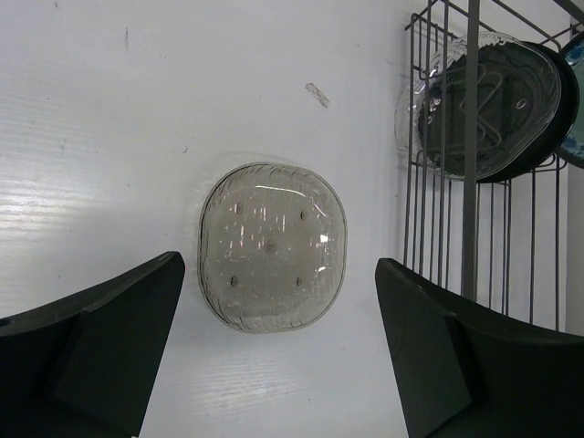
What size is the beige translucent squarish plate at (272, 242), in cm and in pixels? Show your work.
True span ≈ 15.0 cm
Edge pixels: (272, 164), (272, 331)
Span in pixels = 331 - 164 = 167 px
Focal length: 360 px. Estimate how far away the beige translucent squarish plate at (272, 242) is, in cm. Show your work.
Depth = focal length · true span / span in pixels = 360 · 15.0 / 167 = 32.3 cm
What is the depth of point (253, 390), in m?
0.312
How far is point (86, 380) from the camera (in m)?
0.082
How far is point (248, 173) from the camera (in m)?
0.312
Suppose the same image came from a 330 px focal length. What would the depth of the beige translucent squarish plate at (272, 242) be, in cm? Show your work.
Depth = focal length · true span / span in pixels = 330 · 15.0 / 167 = 29.6 cm
